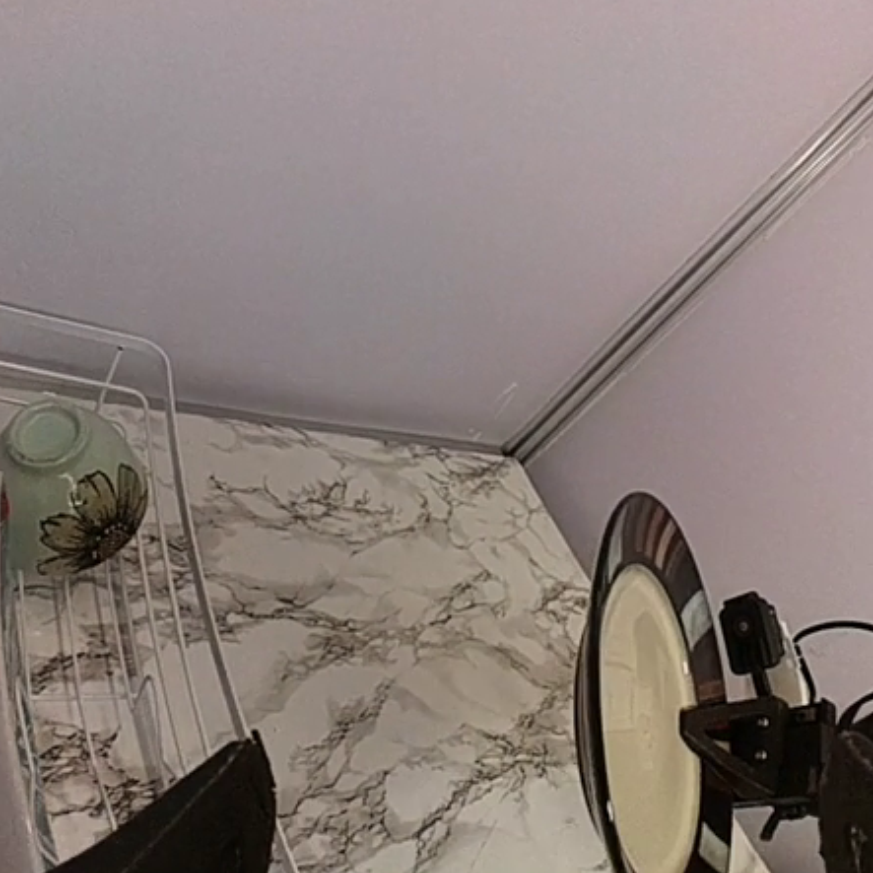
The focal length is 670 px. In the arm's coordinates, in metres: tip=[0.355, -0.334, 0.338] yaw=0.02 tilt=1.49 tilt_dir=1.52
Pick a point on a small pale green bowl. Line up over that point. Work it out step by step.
Small pale green bowl: at (77, 489)
Where the gripper would land: below the picture
Gap right in the picture ≈ -0.140 m
Gap up in the picture ≈ 0.205 m
Picture right, in the arm's axes = (cos(yaw), sin(yaw)) = (cos(0.02), sin(0.02)) = (1.000, 0.020)
Picture up, in the arm's axes = (-sin(yaw), cos(yaw)) = (-0.020, 1.000)
Move = gap right * picture right + gap up * picture up = -0.140 * (1.000, 0.020) + 0.205 * (-0.020, 1.000) = (-0.144, 0.202) m
Target = tip + move = (0.355, -0.334) + (-0.144, 0.202) = (0.211, -0.132) m
Distance to move = sqrt((-0.144)^2 + 0.202^2) = 0.248 m
Lined up before moving (within 0.02 m)? 0.248 >= 0.02, so no
